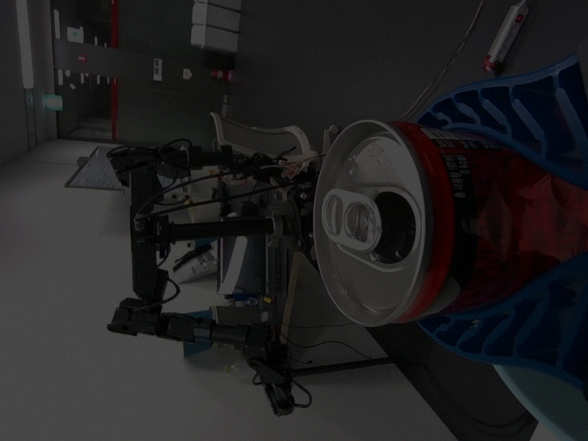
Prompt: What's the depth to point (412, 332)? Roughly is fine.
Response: 6 ft

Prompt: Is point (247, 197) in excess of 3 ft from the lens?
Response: yes

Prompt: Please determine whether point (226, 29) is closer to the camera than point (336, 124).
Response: no

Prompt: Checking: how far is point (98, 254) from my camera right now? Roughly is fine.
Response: 8 ft

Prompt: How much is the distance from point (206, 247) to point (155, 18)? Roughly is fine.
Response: 16 ft

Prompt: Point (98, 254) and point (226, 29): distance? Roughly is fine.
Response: 15 ft

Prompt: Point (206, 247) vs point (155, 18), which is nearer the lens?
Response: point (206, 247)

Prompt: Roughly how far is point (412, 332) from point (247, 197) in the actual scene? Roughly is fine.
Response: 4 ft

